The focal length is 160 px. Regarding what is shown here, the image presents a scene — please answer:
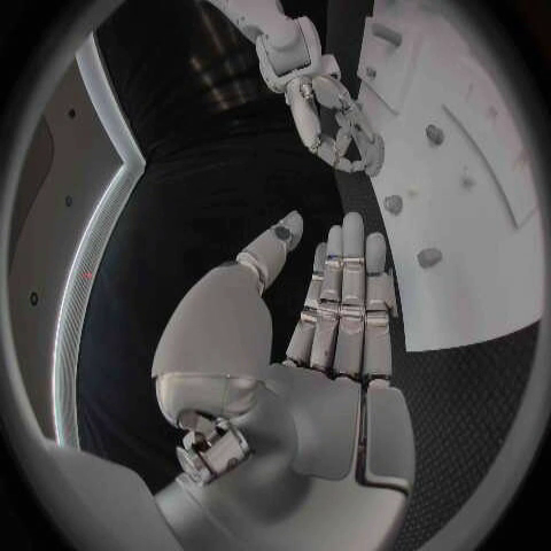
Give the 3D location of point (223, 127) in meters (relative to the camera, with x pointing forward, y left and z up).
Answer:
(1.123, 0.500, 1.065)

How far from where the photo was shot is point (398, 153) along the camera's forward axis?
155 mm

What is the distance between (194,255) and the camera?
74.3 centimetres

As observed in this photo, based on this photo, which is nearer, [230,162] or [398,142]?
[398,142]

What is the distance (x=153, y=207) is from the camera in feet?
2.991

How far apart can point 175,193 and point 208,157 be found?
0.357m

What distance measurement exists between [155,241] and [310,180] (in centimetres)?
101.0

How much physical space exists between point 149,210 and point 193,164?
458 mm

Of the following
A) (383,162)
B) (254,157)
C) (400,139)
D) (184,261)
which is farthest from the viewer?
(254,157)

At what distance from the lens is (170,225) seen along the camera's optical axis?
0.833 m

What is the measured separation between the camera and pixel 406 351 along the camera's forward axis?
16.3 cm

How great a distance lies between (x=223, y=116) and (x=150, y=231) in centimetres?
95.9

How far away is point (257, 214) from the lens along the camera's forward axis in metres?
0.811

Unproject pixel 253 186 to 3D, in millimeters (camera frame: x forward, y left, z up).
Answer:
(890, 155, 433)

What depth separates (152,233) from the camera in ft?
2.674

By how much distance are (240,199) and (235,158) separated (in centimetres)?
36.9

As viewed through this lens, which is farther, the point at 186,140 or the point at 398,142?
the point at 186,140

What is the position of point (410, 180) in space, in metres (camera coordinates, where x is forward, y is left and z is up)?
(0.129, -0.152, 0.087)

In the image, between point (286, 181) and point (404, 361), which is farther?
point (286, 181)

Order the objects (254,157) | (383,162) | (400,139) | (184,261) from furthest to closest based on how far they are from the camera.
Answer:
(254,157)
(184,261)
(383,162)
(400,139)

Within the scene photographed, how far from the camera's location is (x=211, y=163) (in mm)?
1023

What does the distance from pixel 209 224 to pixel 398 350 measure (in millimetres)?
909

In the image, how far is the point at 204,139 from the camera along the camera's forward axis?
44.51 inches
